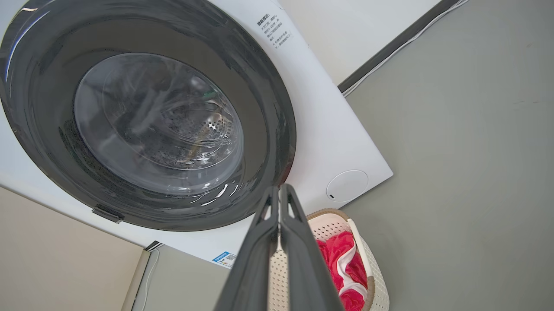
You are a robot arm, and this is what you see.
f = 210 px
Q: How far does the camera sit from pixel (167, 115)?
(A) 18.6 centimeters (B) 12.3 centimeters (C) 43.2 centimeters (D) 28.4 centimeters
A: C
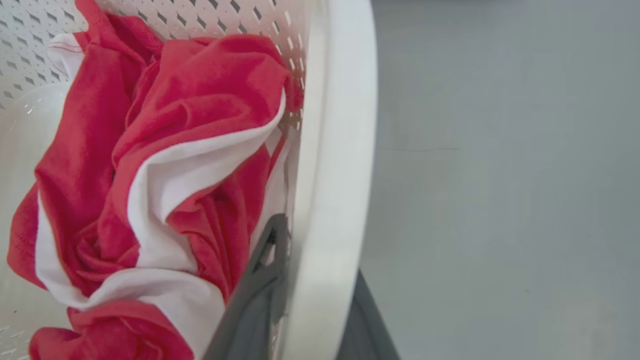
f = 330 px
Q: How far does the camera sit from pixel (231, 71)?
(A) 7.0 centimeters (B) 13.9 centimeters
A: B
